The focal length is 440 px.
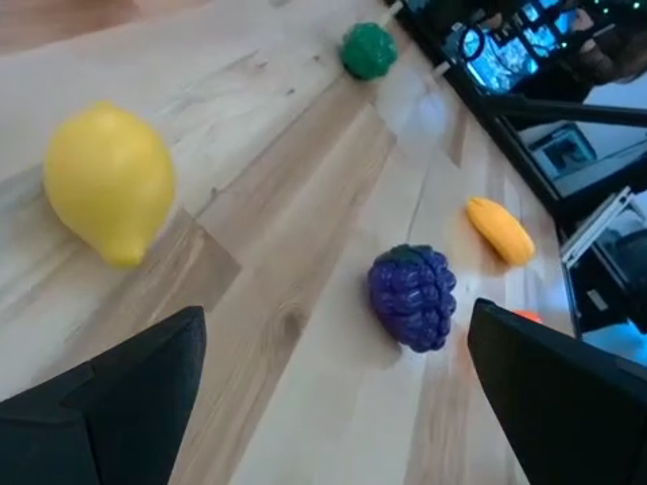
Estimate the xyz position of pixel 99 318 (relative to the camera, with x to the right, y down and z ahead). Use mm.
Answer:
(-79, 27, 148)

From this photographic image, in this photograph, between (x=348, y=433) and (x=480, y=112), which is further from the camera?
(x=480, y=112)

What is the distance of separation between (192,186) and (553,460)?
178 mm

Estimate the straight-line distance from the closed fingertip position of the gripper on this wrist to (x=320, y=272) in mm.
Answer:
137

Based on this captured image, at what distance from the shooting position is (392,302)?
0.248 meters

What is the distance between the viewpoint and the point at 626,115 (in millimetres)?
635

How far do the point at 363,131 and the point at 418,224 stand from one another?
0.092 metres

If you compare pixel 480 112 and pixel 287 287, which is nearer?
pixel 287 287

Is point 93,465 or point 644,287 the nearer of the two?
point 93,465

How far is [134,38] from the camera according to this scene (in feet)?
0.740

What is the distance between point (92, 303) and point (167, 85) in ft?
0.433

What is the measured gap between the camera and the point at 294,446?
18.2cm

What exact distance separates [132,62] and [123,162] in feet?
0.357

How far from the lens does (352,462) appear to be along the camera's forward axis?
0.201m

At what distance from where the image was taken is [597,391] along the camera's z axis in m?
0.068

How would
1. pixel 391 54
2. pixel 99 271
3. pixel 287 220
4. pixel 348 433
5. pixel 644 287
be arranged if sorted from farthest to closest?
pixel 644 287
pixel 391 54
pixel 287 220
pixel 348 433
pixel 99 271

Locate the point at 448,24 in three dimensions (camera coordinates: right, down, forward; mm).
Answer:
(174, -306, 627)

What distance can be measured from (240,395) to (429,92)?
1.634 ft

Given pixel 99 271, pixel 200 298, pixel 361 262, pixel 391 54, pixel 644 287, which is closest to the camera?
pixel 99 271

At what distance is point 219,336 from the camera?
18.1cm

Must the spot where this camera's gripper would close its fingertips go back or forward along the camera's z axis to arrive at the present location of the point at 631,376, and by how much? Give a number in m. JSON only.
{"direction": "back", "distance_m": 0.041}

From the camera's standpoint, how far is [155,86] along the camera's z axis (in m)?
0.220

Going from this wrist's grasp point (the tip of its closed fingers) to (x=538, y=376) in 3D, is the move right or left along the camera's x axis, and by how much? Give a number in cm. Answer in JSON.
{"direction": "right", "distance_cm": 3.6}

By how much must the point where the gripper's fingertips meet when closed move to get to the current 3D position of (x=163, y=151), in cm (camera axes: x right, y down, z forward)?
(-6.1, -5.4, 4.6)

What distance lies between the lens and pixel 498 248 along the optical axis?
1.488 feet

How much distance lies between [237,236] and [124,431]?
152 mm

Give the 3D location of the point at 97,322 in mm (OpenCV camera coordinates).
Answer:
(-79, 28, 147)
